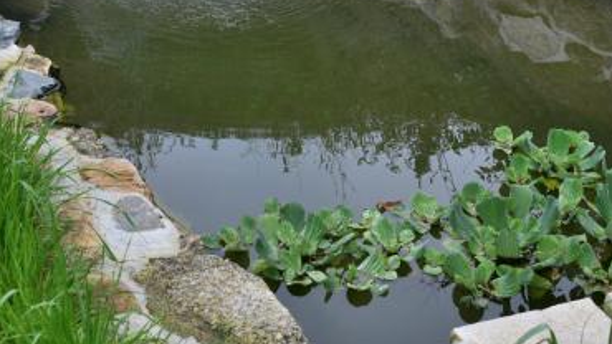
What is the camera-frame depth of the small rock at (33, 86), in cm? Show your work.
Edges: (10, 84), (60, 84)
Physical size parallel to the image plane ≈ 17.0 cm
Size in pixels = 60 − 10 = 50 px
Focal length ≈ 970 px
Distance = focal length × physical size / size in pixels = 970 × 17.0 / 50 = 329.8 cm
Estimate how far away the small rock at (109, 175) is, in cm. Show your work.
Edges: (78, 172), (144, 179)
Physical size parallel to the image plane ≈ 19.2 cm
Size in pixels = √((144 − 78)² + (179 − 172)²) = 66 px
Distance = focal length × physical size / size in pixels = 970 × 19.2 / 66 = 282.2 cm
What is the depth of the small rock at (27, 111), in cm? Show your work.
Edges: (4, 112), (58, 110)
Physical size parallel to the image plane ≈ 16.7 cm
Size in pixels = √((58 − 4)² + (112 − 110)²) = 54 px
Distance = focal length × physical size / size in pixels = 970 × 16.7 / 54 = 300.0 cm
